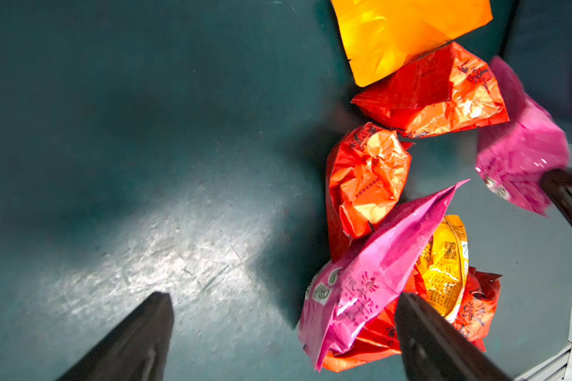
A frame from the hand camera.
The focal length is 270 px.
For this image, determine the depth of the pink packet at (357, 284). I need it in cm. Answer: 14.5
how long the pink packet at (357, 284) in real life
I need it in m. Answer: 0.120
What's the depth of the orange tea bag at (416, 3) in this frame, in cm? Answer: 16.3
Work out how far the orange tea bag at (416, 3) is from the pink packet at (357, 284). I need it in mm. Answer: 158
